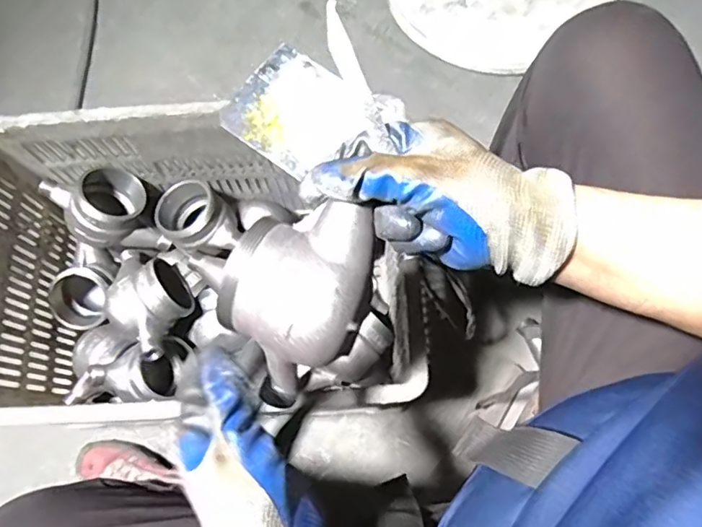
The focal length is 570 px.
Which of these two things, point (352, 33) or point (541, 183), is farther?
point (352, 33)

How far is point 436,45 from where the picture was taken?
0.922 m

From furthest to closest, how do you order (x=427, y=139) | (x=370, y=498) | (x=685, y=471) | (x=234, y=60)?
(x=234, y=60)
(x=370, y=498)
(x=427, y=139)
(x=685, y=471)

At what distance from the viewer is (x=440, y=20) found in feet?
3.004

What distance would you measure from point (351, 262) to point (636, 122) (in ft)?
0.789

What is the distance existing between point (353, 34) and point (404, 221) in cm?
74.3

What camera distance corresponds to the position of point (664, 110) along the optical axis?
402mm

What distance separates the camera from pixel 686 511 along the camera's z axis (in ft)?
0.639

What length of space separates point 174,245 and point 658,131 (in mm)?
547

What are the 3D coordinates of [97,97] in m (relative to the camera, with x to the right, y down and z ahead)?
(-0.405, -0.264, 0.908)

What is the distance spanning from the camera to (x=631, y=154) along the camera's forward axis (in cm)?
41.3

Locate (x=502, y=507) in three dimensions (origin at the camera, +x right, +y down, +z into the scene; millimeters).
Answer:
(82, 132, 308)

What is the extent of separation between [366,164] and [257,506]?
189 mm

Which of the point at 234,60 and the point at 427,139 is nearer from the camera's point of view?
the point at 427,139

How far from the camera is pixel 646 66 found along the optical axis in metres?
0.406

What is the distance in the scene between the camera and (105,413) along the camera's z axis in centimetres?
51.0

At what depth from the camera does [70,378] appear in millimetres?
757

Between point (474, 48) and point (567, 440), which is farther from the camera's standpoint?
point (474, 48)

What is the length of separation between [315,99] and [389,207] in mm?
300

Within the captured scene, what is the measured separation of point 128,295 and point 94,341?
0.326ft

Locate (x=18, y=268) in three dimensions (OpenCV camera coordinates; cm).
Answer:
(-39.2, 0.6, 67.1)

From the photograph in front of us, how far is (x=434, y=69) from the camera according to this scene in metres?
0.923

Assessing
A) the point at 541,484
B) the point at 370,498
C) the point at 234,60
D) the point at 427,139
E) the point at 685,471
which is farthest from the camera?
the point at 234,60
